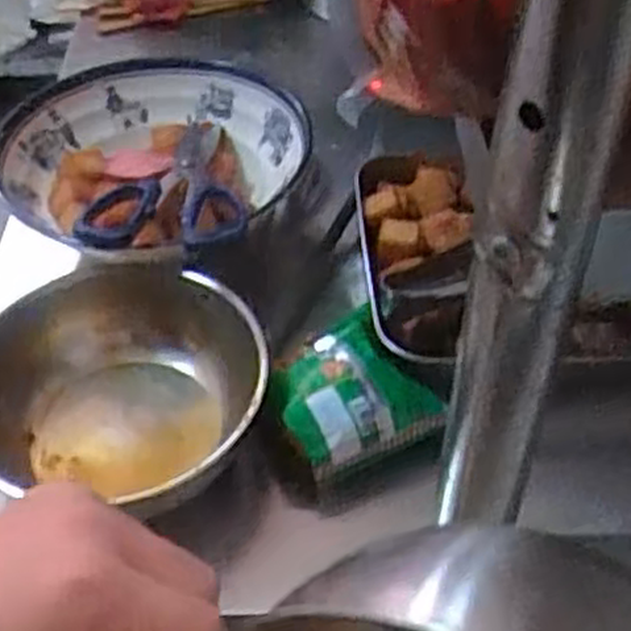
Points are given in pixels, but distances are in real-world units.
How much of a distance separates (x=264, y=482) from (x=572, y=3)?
0.37 meters

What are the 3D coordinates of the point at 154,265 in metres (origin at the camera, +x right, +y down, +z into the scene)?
(-0.094, -0.029, 0.519)

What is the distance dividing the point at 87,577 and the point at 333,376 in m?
0.23

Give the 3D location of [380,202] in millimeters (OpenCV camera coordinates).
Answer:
(42, -74, 587)

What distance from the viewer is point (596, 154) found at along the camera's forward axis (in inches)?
9.87

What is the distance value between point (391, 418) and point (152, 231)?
18.9 cm

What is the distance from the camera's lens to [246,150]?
62.9 centimetres

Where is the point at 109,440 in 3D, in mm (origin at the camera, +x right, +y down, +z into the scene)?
(-118, 72, 517)

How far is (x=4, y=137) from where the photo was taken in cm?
58.5

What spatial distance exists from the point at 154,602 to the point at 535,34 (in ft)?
0.66

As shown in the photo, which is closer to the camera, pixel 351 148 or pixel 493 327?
pixel 493 327

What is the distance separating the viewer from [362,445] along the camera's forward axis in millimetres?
478

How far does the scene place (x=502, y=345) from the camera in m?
0.32

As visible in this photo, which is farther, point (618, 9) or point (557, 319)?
point (557, 319)

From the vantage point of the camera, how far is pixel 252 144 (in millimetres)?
638

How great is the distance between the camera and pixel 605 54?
22.9cm

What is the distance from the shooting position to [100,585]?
27.8 centimetres

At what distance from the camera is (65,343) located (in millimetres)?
504

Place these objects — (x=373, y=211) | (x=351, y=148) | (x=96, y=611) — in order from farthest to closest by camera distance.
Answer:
(x=351, y=148)
(x=373, y=211)
(x=96, y=611)

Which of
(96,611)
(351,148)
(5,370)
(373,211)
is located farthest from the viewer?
(351,148)

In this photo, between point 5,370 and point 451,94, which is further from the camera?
point 5,370

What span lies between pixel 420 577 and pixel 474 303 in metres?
0.10

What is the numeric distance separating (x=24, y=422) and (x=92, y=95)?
0.26m
